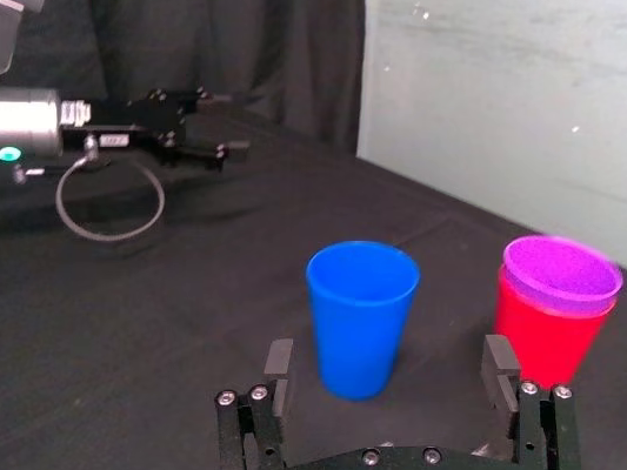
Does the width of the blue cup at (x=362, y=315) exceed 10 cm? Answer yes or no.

no

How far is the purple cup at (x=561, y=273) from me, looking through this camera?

about 29.7 cm

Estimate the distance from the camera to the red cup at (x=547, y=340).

about 25.5 cm

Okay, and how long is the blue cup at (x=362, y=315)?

about 9.7 cm

